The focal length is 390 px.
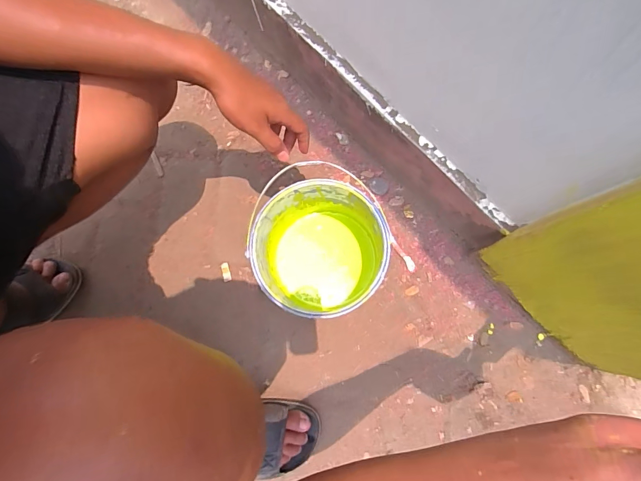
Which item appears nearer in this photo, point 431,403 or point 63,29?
point 63,29

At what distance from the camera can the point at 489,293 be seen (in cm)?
66.0

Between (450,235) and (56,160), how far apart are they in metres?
0.576

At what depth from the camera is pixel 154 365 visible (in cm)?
17.3

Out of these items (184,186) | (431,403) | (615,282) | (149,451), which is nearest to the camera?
(149,451)

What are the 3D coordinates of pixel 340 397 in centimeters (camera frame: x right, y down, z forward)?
(3.4, 26.4, 64.6)

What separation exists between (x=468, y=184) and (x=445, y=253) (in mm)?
165

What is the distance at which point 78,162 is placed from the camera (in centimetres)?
41.0

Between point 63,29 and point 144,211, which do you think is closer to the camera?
point 63,29

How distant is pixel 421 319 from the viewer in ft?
2.158

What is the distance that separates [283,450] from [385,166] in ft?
1.653

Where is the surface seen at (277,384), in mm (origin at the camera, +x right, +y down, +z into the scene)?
(-74, 244, 653)

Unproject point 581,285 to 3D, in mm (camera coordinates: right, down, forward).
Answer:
(308, 53, 456)

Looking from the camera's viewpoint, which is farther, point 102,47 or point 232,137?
point 232,137

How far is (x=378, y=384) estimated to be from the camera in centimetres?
65.0

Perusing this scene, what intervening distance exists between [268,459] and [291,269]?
0.294 meters

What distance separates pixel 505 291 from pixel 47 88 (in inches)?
27.33

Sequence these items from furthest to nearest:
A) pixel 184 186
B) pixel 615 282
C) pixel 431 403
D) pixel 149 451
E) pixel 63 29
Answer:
pixel 184 186, pixel 431 403, pixel 615 282, pixel 63 29, pixel 149 451

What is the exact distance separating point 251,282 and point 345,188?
274 millimetres

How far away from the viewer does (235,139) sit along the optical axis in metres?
0.733

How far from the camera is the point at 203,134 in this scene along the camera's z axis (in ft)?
2.407

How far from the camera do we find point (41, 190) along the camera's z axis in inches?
15.77

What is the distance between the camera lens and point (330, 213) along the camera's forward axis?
0.682 m
